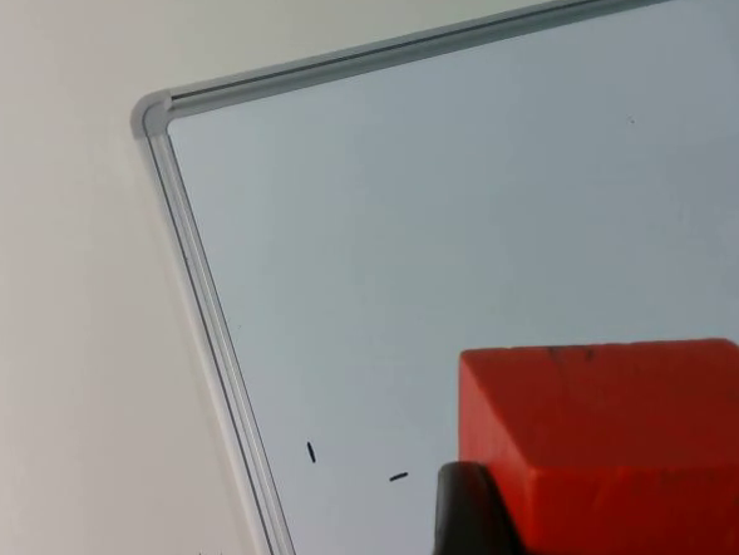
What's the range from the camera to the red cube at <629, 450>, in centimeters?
Estimated at 10.4 centimeters.
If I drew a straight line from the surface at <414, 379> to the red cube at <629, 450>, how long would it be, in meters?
That's roughly 0.298 meters.
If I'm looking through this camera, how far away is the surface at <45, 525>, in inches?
Looks like 14.2 inches.
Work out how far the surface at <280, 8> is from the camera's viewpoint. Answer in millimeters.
466 millimeters from the camera.
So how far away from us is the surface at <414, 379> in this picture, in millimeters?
Roughly 400 millimeters.
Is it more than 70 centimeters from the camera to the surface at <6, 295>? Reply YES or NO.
NO.
